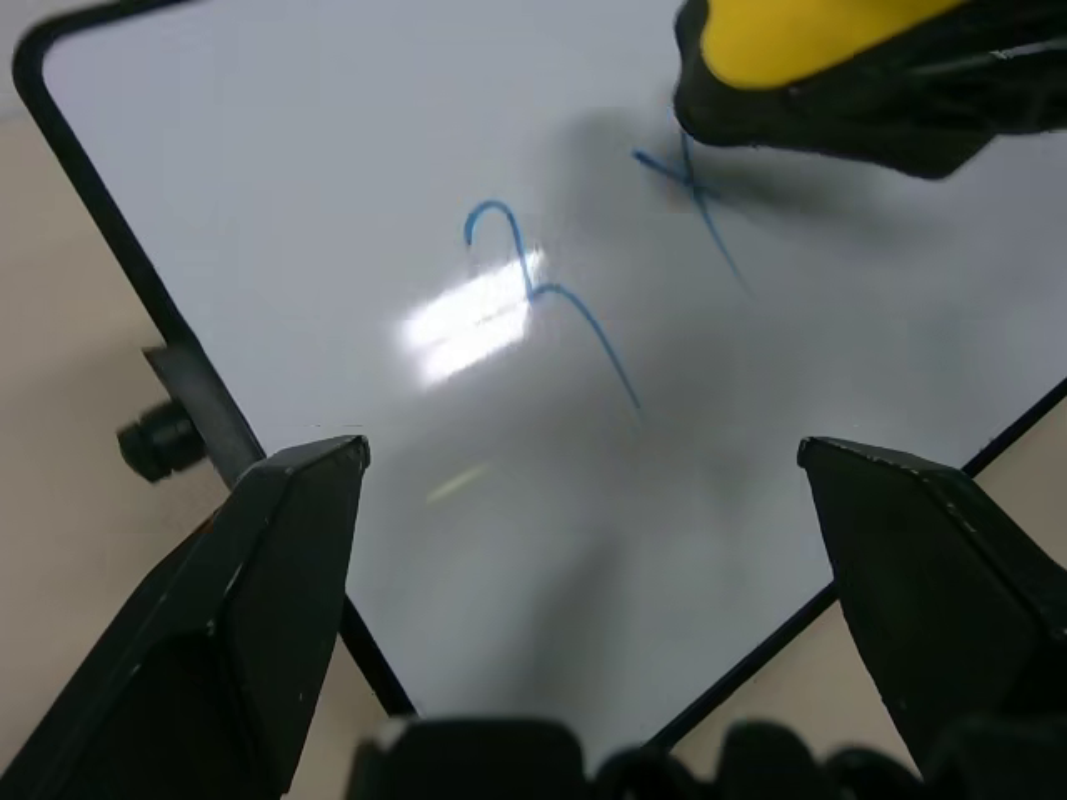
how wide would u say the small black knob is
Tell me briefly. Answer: 0.014 meters wide.
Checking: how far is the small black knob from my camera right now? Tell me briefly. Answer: Estimated at 0.125 meters.
